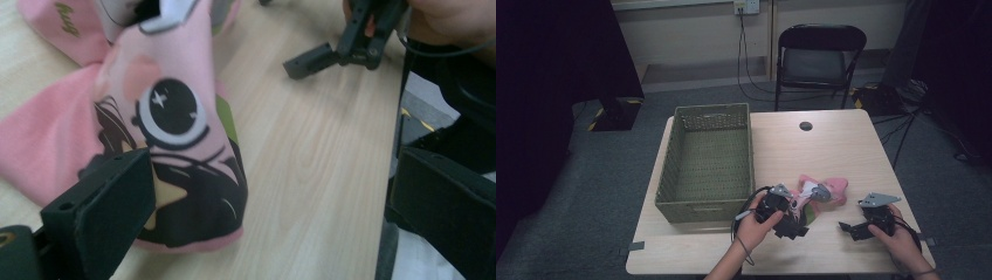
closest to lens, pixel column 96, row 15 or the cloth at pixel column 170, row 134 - the cloth at pixel column 170, row 134
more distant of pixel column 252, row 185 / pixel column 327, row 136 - pixel column 327, row 136
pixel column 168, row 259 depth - 13.3 centimeters
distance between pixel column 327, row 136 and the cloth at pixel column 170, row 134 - 15.1 centimeters
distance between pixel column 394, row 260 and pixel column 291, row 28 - 25.5 centimeters
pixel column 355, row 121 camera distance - 23.0 centimeters
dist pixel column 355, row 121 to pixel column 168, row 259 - 18.8 centimeters
